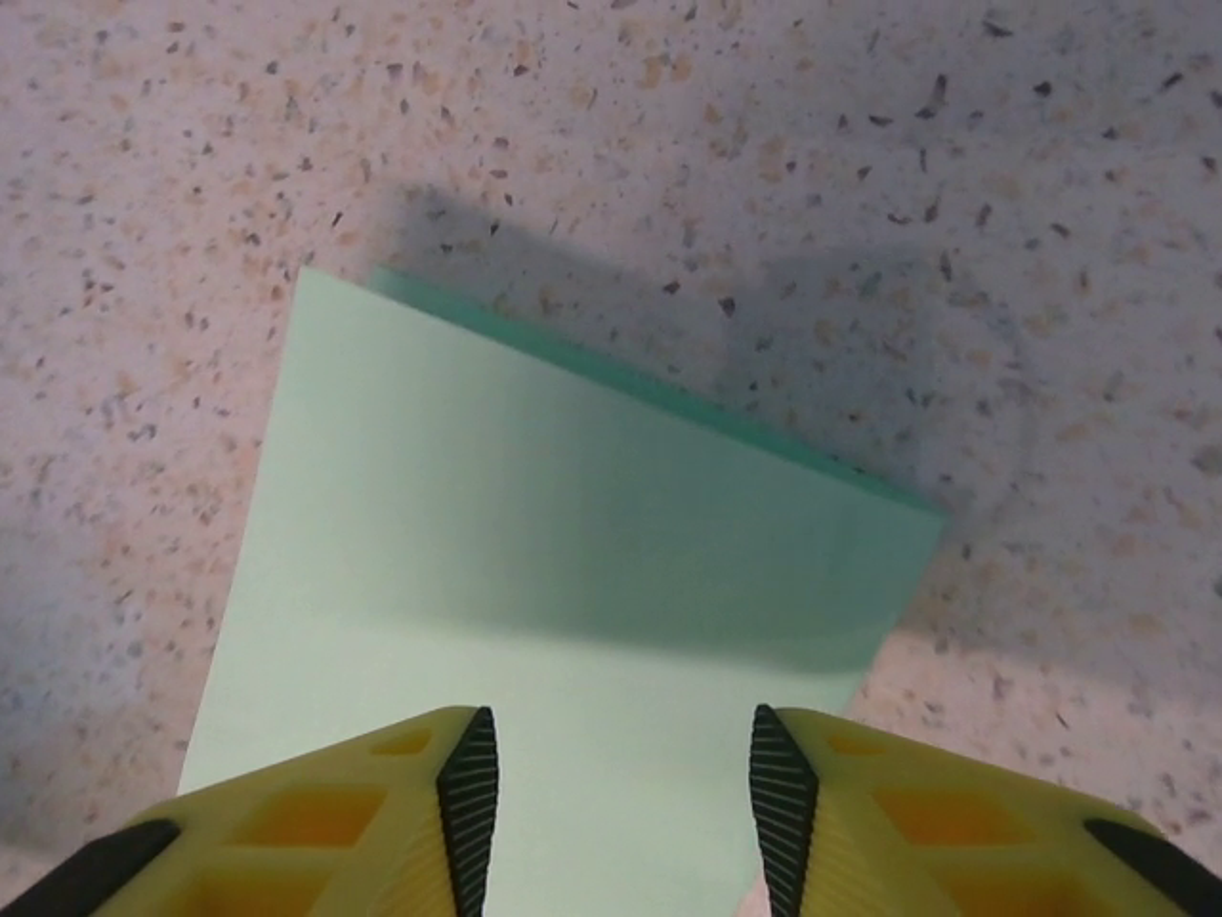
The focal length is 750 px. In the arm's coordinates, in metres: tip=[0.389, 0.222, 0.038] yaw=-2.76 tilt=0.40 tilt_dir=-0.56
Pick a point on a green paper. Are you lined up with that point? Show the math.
Green paper: at (499, 520)
Going straight down, the gripper lands at: (662, 664)
Gap right in the picture ≈ -0.027 m
Gap up in the picture ≈ 0.022 m
Picture right, in the arm's axes = (cos(yaw), sin(yaw)) = (cos(-2.76), sin(-2.76)) = (-0.928, -0.372)
Picture up, in the arm's axes = (-sin(yaw), cos(yaw)) = (0.372, -0.928)
Move = gap right · picture right + gap up · picture up = -0.027 · (-0.928, -0.372) + 0.022 · (0.372, -0.928) = (0.033, -0.010) m
New position = tip + move = (0.389, 0.222) + (0.033, -0.010) = (0.422, 0.212) m
Distance to move = √(0.033² + (-0.010)²) = 0.034 m
Lined up (within 0.02 m)? 0.034 ≥ 0.02, so no
